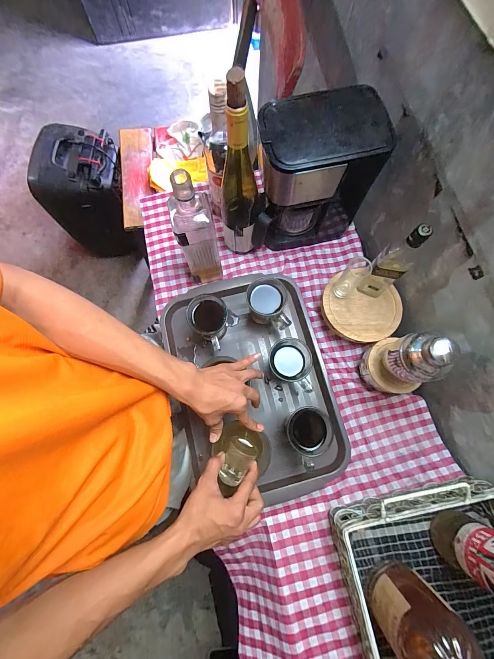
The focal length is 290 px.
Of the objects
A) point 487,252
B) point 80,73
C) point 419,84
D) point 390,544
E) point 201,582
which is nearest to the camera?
point 487,252

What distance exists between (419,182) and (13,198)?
71.43 inches

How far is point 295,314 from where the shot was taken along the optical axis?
613 millimetres

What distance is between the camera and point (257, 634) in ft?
1.666

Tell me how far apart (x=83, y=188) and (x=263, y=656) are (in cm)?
125.8

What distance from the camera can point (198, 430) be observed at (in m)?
0.575

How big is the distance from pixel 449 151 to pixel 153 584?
0.675 metres

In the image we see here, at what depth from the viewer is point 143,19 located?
5.215ft

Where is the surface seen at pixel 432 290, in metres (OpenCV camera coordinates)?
(0.320, -0.069, 0.503)

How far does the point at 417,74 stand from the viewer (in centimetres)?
42.8

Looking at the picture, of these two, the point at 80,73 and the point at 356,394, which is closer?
the point at 356,394

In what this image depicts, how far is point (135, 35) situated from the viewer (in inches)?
63.25

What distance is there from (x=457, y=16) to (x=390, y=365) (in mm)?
469

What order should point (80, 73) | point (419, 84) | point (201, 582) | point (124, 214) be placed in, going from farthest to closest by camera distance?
point (80, 73) → point (201, 582) → point (124, 214) → point (419, 84)

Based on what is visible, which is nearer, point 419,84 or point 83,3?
point 419,84

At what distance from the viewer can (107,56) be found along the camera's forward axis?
5.135ft

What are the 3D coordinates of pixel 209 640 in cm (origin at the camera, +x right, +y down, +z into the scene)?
(-13.1, 108.0, 105.7)

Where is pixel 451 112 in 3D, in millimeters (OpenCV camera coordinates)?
(278, -297, 387)

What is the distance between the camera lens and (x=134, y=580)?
1.103ft

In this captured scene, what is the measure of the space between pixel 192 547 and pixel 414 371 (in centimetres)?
38.4

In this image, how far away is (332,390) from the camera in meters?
0.586

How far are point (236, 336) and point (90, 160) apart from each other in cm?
80.8

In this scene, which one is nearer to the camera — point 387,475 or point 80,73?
point 387,475
